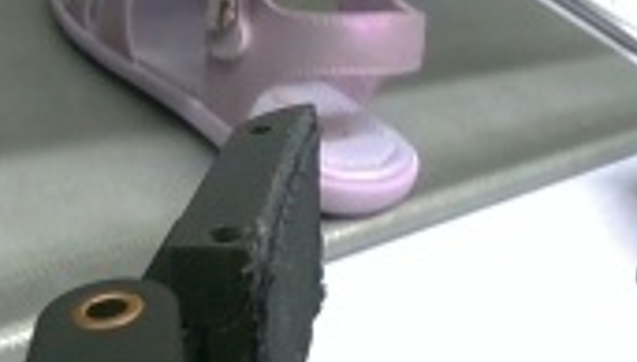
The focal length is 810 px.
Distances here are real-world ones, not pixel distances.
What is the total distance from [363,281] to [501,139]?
112 millimetres

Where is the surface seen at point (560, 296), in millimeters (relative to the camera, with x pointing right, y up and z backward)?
(79, -37, -258)

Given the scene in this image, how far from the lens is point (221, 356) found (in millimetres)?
77

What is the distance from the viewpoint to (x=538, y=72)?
386mm

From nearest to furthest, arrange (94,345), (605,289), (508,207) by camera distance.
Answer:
(94,345) < (605,289) < (508,207)

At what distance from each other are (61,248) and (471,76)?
20.8 cm

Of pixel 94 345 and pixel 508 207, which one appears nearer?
pixel 94 345

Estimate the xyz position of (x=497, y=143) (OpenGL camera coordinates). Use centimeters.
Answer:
(7.3, 1.5, -32.2)

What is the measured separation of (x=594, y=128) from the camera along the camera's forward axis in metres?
0.35

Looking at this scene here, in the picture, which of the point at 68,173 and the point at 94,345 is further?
the point at 68,173

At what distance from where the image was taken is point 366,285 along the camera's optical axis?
242 millimetres

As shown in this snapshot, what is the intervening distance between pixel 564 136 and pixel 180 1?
170 mm

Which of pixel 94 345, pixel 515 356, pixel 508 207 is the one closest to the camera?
pixel 94 345

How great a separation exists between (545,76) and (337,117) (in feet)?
0.53

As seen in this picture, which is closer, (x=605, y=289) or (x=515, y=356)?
(x=515, y=356)

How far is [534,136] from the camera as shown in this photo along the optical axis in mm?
335

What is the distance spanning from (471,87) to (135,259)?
18.6 cm

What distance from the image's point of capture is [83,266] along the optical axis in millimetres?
220

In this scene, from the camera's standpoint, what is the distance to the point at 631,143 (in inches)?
13.53

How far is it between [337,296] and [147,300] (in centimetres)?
16.8

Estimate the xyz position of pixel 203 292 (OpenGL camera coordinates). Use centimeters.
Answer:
(-1.0, -1.0, -7.5)

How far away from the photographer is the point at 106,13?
28.7 centimetres

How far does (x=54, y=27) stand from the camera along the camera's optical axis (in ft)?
1.02
